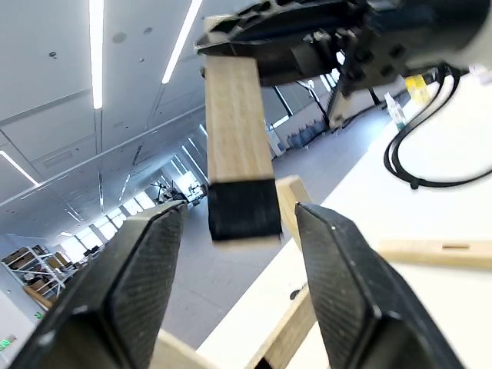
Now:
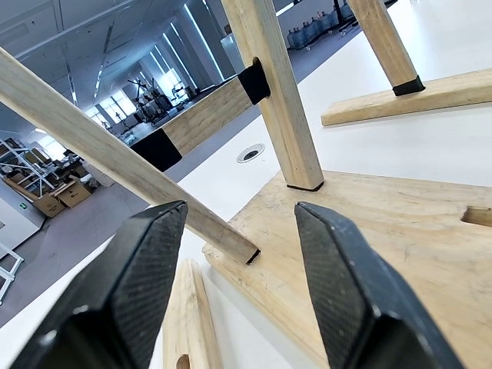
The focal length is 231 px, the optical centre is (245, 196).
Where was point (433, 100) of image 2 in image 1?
[461, 261]
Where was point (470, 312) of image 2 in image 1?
out of view
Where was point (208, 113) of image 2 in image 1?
[291, 328]
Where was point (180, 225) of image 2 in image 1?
on the gripper
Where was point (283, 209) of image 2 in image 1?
out of view
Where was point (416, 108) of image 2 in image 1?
[446, 264]
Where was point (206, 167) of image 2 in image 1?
[247, 301]
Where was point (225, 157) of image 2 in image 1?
[265, 290]
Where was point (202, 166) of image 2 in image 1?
[243, 299]
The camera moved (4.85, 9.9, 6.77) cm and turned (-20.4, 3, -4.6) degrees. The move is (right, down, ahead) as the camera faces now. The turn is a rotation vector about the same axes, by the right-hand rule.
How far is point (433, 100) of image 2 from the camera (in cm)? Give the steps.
Same point in image 1: (461, 261)
Lens distortion: small
With the camera's turn undone = (461, 261) rotated by (20.4, -3, 4.6) degrees = (428, 191)
Shift in y = 191 - 100 = 91 px
Pixels from centre = 191 - 196 = -5 px
Depth = (focal length × move down - pixels from centre × move ahead) / shift = (231 × 9.9 - (-5) × 6.77) / 91 = (2286.9 - (-33.85)) / 91 = 2320.75 / 91 = 25.5 cm
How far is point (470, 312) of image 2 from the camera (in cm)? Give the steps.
Same point in image 1: out of view, so can't triangulate
Depth by eye ≈ 9.8 cm
